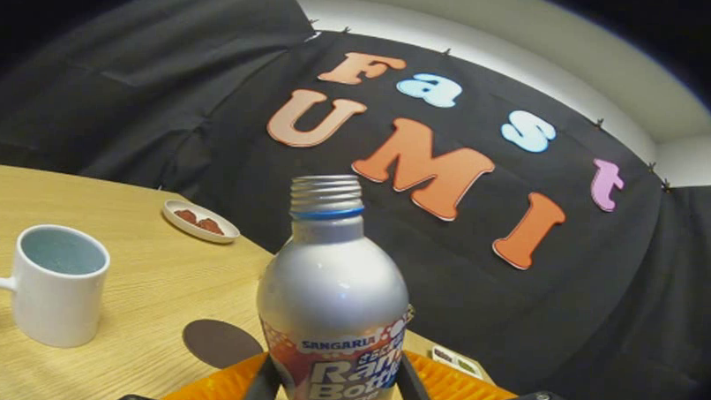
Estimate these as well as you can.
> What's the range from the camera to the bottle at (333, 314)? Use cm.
approximately 8.8 centimeters
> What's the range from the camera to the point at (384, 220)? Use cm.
approximately 88.4 centimeters
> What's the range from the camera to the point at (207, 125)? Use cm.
approximately 99.9 centimeters
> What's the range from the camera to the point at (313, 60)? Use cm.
approximately 102.7 centimeters
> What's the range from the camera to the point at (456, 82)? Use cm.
approximately 92.5 centimeters
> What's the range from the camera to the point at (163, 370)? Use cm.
approximately 17.0 centimeters
